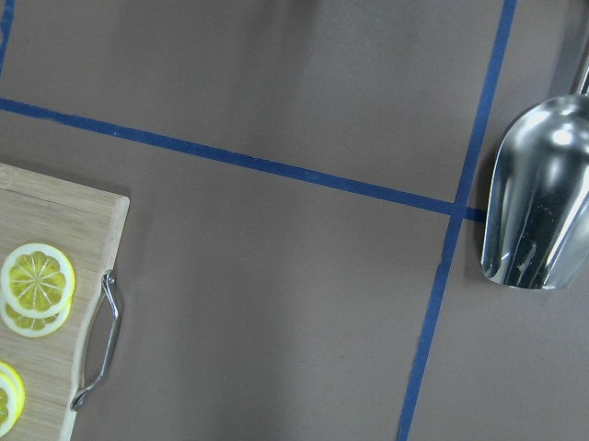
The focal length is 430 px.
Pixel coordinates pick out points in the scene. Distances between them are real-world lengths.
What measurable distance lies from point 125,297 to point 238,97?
0.623 ft

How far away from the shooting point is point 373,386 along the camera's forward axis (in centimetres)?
34.8

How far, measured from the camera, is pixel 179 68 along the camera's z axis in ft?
1.144

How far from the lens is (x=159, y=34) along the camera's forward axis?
349 millimetres

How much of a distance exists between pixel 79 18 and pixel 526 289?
428 millimetres

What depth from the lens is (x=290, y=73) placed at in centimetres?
34.5

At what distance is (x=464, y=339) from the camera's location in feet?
1.130

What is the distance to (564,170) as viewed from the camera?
307 millimetres

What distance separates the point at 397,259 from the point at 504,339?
108 millimetres

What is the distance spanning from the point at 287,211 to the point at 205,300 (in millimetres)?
100

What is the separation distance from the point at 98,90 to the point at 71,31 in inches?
2.14

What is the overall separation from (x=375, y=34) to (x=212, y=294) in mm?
250

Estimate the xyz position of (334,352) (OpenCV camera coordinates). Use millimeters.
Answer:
(32, 109, 349)

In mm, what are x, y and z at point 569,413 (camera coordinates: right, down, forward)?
(221, 158, 342)

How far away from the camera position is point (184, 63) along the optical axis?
34.8 cm

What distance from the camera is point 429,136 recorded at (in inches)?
13.47

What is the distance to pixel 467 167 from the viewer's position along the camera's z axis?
342mm

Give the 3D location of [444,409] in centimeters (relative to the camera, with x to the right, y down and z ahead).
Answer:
(12.1, 15.5, 34.6)
